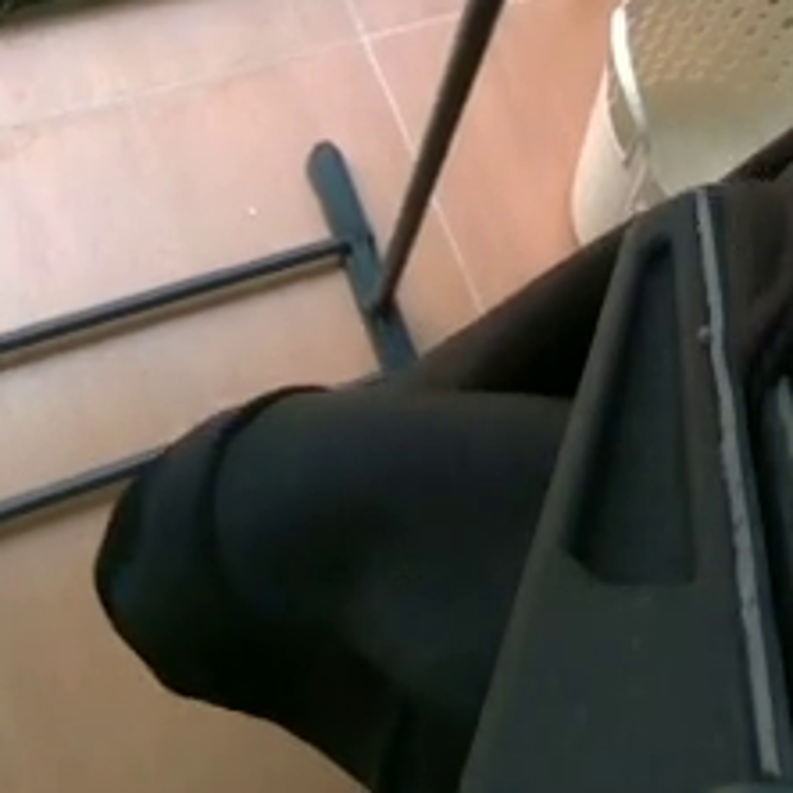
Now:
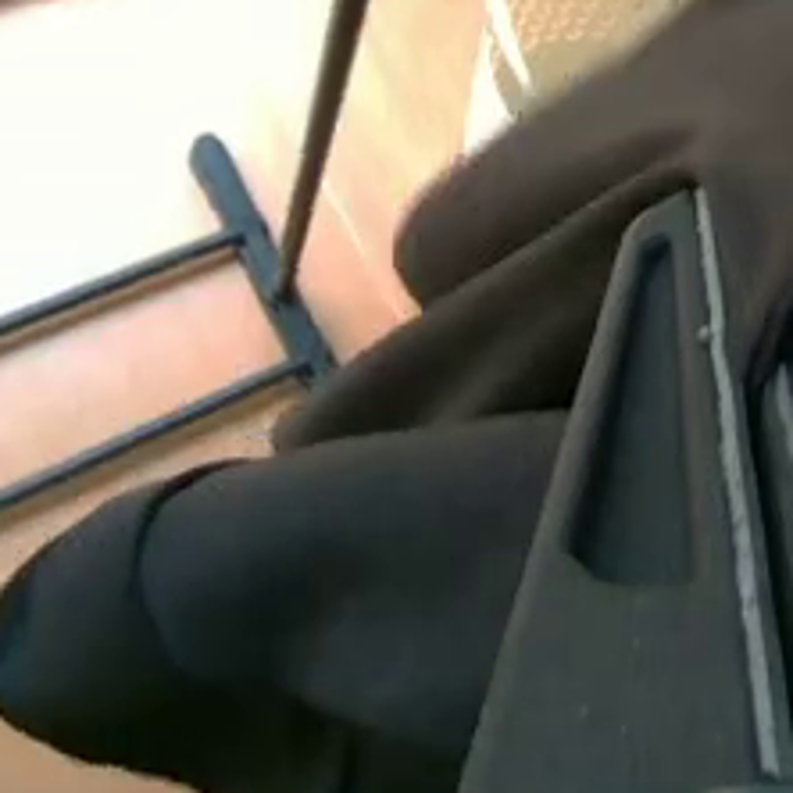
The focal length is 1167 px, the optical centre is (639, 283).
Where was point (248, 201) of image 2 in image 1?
[358, 211]
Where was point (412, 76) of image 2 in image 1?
[531, 102]
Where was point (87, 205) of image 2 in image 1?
[206, 201]
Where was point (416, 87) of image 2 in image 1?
[534, 113]
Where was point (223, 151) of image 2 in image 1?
[339, 160]
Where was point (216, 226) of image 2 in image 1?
[325, 233]
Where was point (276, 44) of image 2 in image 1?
[403, 60]
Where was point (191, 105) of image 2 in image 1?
[314, 112]
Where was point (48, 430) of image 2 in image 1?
[146, 416]
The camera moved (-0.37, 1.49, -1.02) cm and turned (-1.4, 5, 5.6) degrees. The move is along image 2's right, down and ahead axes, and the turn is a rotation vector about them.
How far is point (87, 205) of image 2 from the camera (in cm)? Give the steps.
Same point in image 1: (206, 201)
Lens distortion: small
With the camera's turn undone = (206, 201) rotated by (1.4, -5, -5.6) degrees = (78, 218)
Shift in y = 218 - 205 = 13 px
Pixels from centre = 218 - 283 = -65 px
Depth = (focal length · move down - pixels from centre · move ahead) / shift = (1167 · 1.49 - (-65) · (-1.02)) / 13 = (1738.83 - 66.3) / 13 = 1672.53 / 13 = 128.7 cm
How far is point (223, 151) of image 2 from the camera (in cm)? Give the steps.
Same point in image 1: (339, 160)
Lens distortion: small
With the camera's turn undone = (339, 160) rotated by (1.4, -5, -5.6) degrees = (214, 163)
Shift in y = 163 - 151 = 12 px
Pixels from centre = 163 - 283 = -120 px
Depth = (focal length · move down - pixels from centre · move ahead) / shift = (1167 · 1.49 - (-120) · (-1.02)) / 12 = (1738.83 - 122.4) / 12 = 1616.43 / 12 = 134.7 cm
